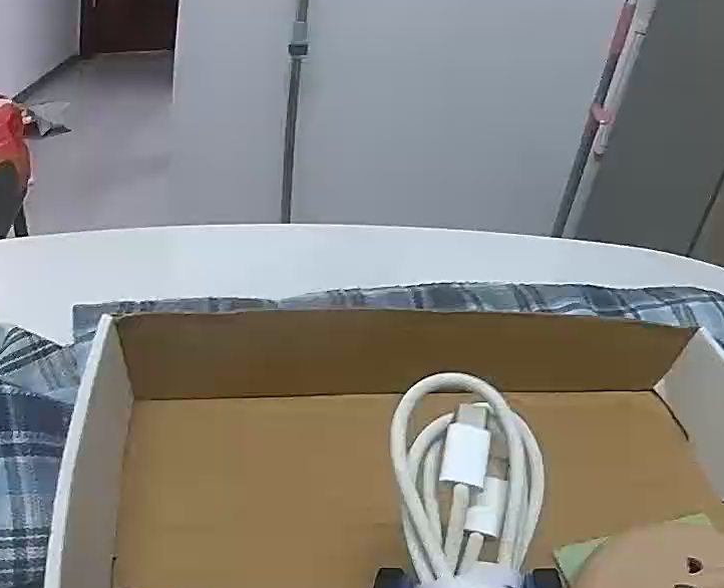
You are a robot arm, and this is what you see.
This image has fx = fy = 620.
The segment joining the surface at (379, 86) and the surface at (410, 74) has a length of seven centimetres.
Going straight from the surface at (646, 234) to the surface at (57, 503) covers one hundred eighteen centimetres.
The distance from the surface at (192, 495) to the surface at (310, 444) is five centimetres.
